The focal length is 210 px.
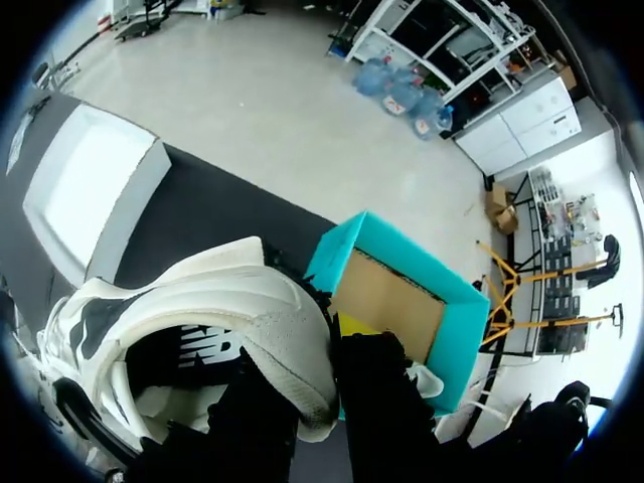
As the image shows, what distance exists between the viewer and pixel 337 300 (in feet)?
1.294

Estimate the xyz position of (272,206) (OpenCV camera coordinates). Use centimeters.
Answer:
(-9.9, -5.8, 39.7)

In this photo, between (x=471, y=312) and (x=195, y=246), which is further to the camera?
(x=471, y=312)

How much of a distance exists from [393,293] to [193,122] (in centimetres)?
157.4

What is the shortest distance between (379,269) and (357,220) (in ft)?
0.653

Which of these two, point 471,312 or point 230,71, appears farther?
point 230,71

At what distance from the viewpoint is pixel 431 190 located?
177.5 centimetres

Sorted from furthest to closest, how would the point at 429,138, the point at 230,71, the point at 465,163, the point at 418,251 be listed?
the point at 465,163 > the point at 429,138 > the point at 230,71 > the point at 418,251

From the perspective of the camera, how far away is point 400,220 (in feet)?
5.093

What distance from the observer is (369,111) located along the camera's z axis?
1721mm

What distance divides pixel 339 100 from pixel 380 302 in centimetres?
180.9

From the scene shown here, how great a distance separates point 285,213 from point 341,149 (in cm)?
126.6

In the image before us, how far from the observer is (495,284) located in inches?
77.65

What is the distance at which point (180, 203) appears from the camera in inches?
13.01

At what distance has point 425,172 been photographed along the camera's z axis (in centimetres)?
180.5

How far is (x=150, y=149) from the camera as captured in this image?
0.782 feet

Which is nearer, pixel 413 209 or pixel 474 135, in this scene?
pixel 413 209

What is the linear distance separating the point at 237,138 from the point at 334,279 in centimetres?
134.0

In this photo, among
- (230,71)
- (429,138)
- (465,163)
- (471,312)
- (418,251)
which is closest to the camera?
(418,251)

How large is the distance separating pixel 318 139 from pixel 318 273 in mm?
1359

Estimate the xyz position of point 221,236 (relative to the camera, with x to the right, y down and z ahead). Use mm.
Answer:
(-182, -1, 351)

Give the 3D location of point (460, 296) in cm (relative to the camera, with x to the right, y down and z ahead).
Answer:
(31.4, 13.6, 40.5)

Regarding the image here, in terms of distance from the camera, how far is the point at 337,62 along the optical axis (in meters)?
1.779
